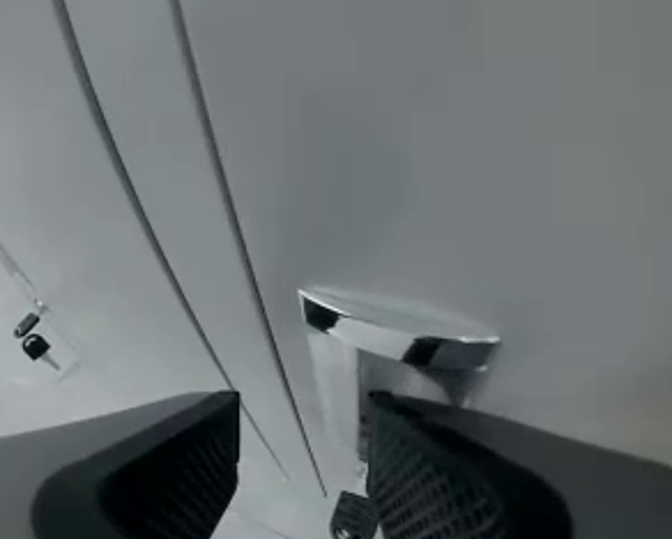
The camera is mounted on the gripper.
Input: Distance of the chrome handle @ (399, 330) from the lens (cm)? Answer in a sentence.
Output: The estimated depth of the chrome handle @ (399, 330) from the camera is 7.7 centimeters.
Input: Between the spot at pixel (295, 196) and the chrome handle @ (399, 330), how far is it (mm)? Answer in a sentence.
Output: A straight line from the chrome handle @ (399, 330) to the spot at pixel (295, 196) would be 37 millimeters long.
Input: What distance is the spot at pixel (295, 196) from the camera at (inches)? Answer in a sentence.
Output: The camera sees the spot at pixel (295, 196) at a depth of 2.6 inches.
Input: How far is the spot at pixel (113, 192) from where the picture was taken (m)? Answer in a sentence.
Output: The range from the camera to the spot at pixel (113, 192) is 0.100 meters.
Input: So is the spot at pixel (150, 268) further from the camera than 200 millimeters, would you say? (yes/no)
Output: No.
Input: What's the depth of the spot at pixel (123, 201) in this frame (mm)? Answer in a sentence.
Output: The camera sees the spot at pixel (123, 201) at a depth of 102 millimeters.
